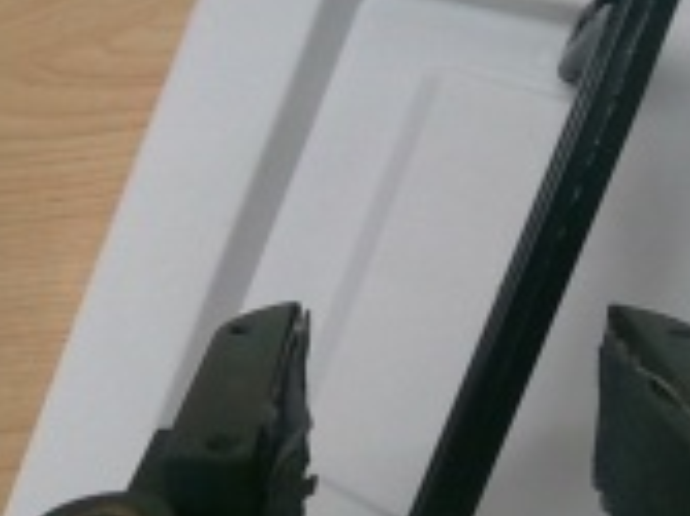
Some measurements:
Please tell me whether the point at (30, 286) or the point at (386, 10) is farther from the camera.
Options: the point at (30, 286) | the point at (386, 10)
Answer:
the point at (30, 286)
If I'm looking through this camera, how far away is the point at (415, 369)?
Options: 4 cm | 16 cm | 8 cm | 2 cm
Answer:
16 cm
Find the distance between the point at (646, 30) and the camera.
Options: 11 cm | 6 cm
Answer:
11 cm
The point at (555, 489) is how far from the camera?
Options: 14 cm | 10 cm
Answer:
14 cm
Estimate the real-world distance between the point at (30, 286) and the point at (646, 30).
Options: 19 cm | 37 cm | 74 cm | 147 cm
Answer:
19 cm
